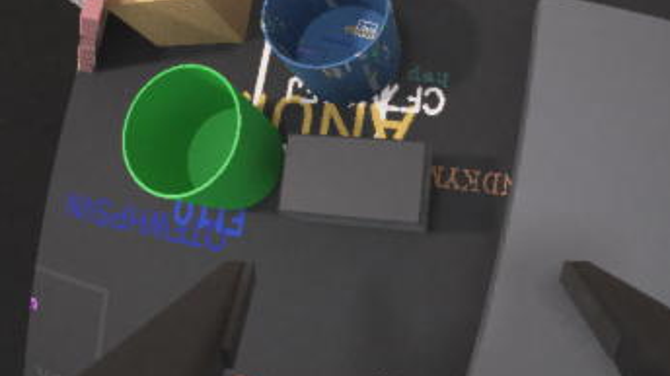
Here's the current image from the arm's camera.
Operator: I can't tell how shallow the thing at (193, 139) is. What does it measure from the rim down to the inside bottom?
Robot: 0.057 m
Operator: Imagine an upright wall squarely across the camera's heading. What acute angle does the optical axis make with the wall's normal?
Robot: 74 degrees
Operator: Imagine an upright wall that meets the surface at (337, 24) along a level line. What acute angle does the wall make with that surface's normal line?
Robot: 0 degrees
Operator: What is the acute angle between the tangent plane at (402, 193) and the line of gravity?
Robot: 90 degrees
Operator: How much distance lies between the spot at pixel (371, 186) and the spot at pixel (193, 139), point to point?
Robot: 0.117 m
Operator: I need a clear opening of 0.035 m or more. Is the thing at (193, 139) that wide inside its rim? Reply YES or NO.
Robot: YES
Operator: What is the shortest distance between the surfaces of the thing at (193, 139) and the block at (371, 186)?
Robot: 0.014 m
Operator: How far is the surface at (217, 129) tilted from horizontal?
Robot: 1 degree
